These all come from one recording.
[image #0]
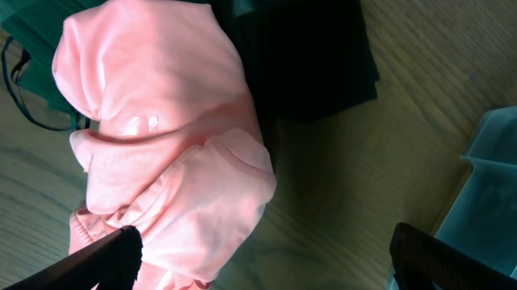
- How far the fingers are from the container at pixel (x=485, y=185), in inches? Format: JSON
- {"estimate_in": 11.2}
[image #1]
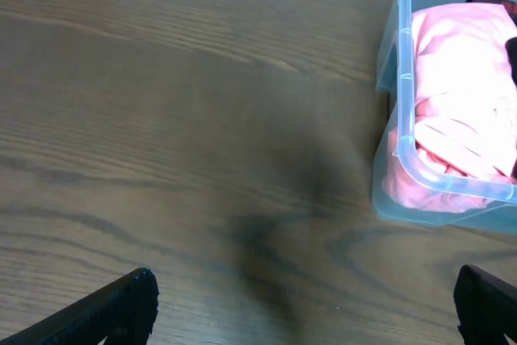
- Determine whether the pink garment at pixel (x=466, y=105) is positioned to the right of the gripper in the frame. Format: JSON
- {"estimate": true}
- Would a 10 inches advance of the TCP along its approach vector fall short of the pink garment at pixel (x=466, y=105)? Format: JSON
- {"estimate": false}
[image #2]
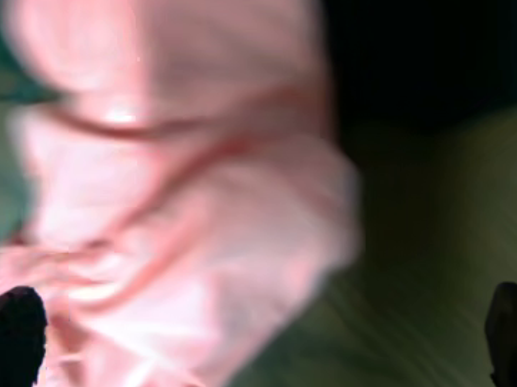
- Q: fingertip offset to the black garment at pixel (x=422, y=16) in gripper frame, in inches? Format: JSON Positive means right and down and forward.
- {"right_in": 3.4, "down_in": -1.1, "forward_in": 6.8}
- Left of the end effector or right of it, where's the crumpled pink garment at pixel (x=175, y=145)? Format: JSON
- {"estimate": "left"}
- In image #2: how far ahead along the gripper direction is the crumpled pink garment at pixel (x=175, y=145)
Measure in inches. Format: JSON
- {"estimate_in": 3.6}
